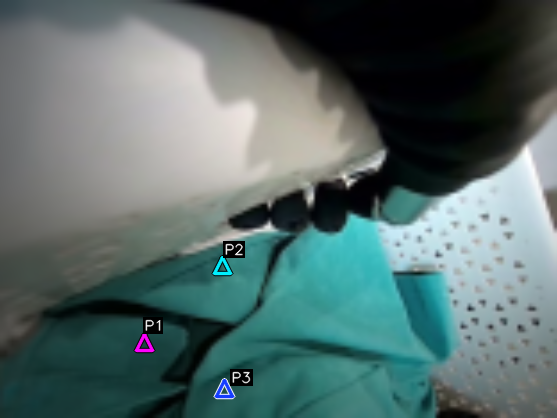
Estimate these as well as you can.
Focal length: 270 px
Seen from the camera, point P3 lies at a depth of 13.2 centimeters.
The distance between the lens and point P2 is 15.5 centimeters.
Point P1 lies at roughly 13.5 centimeters from the camera.
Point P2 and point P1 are 5.3 centimeters apart.
